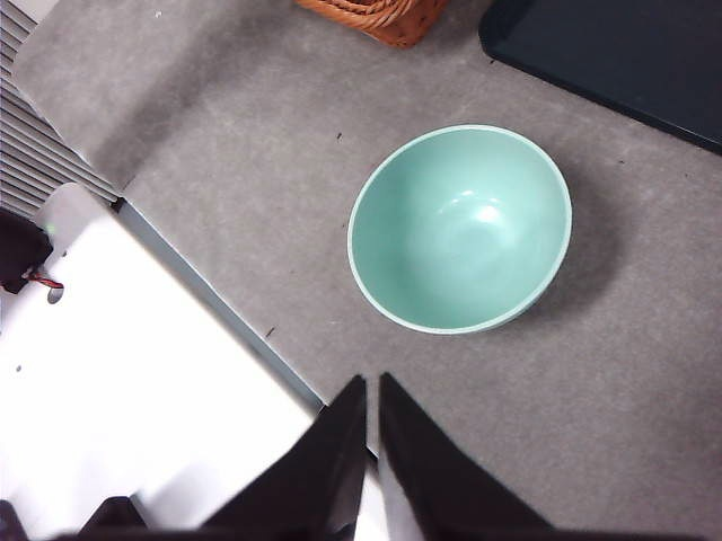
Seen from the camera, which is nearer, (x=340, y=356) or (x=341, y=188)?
(x=340, y=356)

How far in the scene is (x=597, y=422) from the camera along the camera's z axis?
0.264m

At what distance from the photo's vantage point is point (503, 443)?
10.90 inches

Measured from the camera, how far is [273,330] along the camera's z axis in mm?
356

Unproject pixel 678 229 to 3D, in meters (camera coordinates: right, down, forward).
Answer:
(0.168, -0.022, 0.279)

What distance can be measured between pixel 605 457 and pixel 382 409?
0.674 ft

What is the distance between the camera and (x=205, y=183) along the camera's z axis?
430 mm

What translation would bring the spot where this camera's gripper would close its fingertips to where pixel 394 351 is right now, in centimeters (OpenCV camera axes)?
(1.4, 2.2, 19.6)

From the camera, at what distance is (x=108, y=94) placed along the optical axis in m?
0.526

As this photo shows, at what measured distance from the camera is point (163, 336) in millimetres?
393

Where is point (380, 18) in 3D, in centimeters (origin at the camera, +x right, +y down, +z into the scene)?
(0.7, -16.4, 33.4)

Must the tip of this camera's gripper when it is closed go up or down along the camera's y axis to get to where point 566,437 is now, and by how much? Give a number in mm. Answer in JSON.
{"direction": "down", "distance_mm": 59}

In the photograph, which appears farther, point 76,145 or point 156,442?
point 76,145

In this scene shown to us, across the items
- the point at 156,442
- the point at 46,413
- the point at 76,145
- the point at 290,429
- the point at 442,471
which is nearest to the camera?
the point at 442,471

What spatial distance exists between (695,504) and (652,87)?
231 millimetres

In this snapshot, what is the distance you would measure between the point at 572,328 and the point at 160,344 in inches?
11.59

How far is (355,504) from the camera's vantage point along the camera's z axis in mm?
101

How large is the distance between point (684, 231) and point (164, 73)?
0.468 meters

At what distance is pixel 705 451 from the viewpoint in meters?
0.242

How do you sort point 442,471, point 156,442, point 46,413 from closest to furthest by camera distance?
point 442,471
point 156,442
point 46,413

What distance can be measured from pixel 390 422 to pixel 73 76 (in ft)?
2.040

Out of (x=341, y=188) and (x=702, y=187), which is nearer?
(x=702, y=187)

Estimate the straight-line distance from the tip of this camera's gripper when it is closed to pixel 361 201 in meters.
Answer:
0.185

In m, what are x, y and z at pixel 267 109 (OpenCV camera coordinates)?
(-0.086, -0.135, 0.431)

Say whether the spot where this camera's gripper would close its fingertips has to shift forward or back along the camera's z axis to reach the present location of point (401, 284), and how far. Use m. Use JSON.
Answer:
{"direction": "forward", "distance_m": 0.182}

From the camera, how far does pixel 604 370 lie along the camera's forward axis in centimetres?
27.0

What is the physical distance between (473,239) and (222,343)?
0.636ft
